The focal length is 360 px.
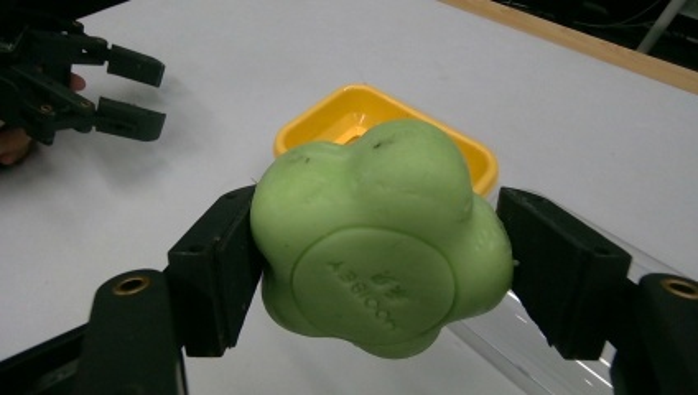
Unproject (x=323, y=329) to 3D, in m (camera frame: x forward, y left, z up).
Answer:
(0.084, 0.006, -0.031)

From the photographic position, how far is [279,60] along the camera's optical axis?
34.9 cm

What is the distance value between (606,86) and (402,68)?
182mm

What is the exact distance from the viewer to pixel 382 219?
0.069 meters

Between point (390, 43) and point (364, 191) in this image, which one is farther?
point (390, 43)

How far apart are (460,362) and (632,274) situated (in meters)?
0.120

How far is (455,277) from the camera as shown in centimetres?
7.5

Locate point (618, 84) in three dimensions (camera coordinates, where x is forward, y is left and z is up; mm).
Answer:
(317, -241, 101)

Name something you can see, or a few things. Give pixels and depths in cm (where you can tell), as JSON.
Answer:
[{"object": "clear plastic lid", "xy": [527, 338]}, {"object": "dish", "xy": [330, 124], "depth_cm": 26.6}, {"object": "green lumpy soap-like block", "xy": [382, 239], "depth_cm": 7.1}]

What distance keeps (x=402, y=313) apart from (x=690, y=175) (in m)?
0.295

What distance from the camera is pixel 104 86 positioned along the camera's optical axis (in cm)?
33.1

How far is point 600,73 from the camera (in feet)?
1.075

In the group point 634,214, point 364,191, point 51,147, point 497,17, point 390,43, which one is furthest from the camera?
point 497,17

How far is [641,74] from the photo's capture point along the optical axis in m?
0.329

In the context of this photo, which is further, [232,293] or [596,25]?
[596,25]

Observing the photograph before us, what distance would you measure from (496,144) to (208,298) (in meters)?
0.260

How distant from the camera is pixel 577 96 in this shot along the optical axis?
0.309m

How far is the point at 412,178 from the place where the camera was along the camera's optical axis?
6.6cm
